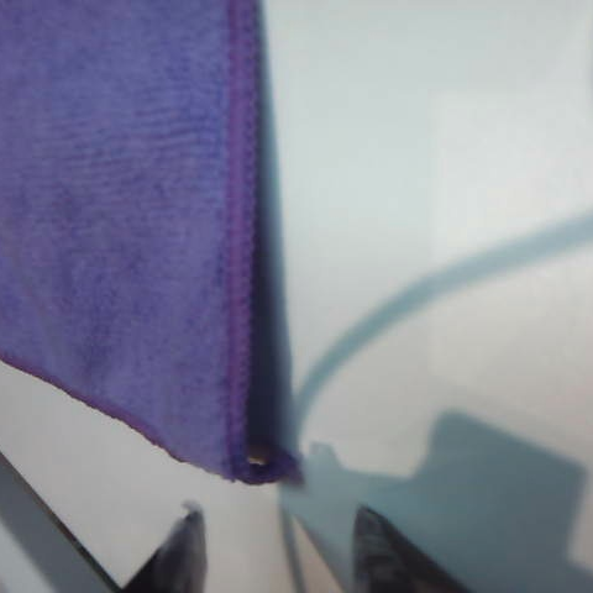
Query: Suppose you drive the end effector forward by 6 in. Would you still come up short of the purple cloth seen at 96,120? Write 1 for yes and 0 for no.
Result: 0
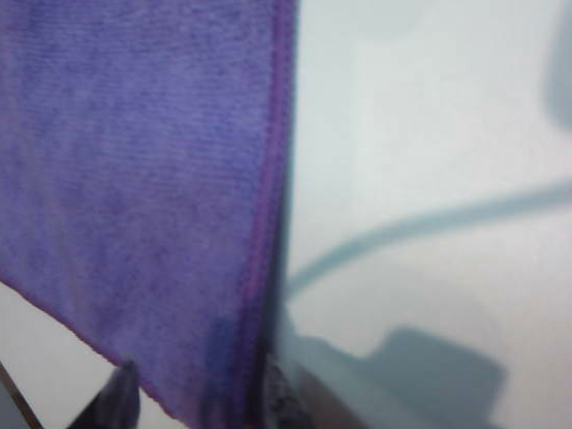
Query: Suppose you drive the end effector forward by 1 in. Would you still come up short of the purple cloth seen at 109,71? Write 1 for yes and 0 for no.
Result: 1
